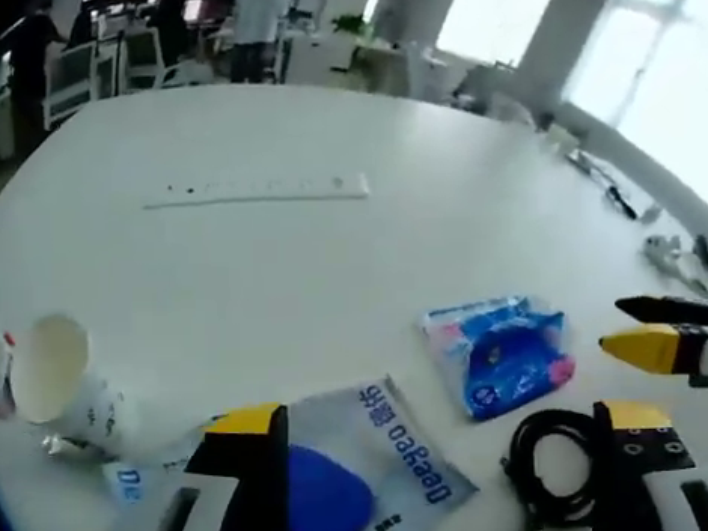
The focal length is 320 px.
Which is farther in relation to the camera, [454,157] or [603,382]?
[454,157]

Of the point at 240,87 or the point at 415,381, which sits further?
the point at 240,87

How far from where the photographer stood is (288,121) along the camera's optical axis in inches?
22.63

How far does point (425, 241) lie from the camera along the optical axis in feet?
1.195

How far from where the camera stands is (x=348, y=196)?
40.7cm

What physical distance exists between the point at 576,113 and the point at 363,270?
8.276 ft

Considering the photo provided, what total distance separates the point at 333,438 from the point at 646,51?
273.0 cm

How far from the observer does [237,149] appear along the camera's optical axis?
0.456m

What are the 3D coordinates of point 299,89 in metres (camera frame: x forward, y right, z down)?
(0.777, -0.174, -0.474)

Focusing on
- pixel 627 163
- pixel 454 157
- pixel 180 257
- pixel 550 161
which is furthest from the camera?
pixel 627 163

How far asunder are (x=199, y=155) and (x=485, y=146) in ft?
2.109

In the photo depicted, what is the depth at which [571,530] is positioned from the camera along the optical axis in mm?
134

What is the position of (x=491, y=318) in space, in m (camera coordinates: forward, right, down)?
(0.280, 0.129, 0.050)

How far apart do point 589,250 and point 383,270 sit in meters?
0.394

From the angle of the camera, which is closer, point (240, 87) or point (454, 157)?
point (454, 157)

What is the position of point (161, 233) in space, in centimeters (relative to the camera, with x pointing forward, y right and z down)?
(29.9, -21.0, -3.4)

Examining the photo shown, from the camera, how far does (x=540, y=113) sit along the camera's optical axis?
6.047 ft

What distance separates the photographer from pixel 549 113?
1.744 metres

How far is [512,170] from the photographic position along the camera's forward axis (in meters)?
0.628

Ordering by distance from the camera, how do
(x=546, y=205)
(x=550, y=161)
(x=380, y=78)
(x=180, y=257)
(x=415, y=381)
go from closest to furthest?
1. (x=415, y=381)
2. (x=180, y=257)
3. (x=546, y=205)
4. (x=550, y=161)
5. (x=380, y=78)

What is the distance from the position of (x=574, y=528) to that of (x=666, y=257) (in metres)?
0.677

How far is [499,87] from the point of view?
2.011 m

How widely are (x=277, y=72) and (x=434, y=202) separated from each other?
2671 millimetres
